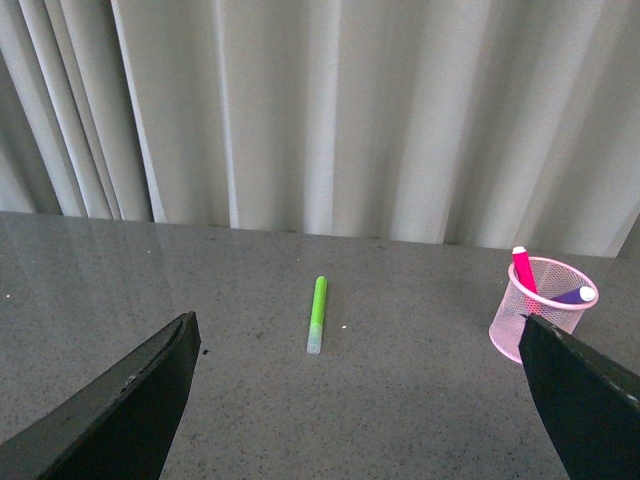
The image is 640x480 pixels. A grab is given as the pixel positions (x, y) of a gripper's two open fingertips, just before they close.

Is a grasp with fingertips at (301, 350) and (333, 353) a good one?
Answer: No

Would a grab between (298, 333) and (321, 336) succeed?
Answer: No

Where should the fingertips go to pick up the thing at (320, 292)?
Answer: [[304, 311], [332, 314]]

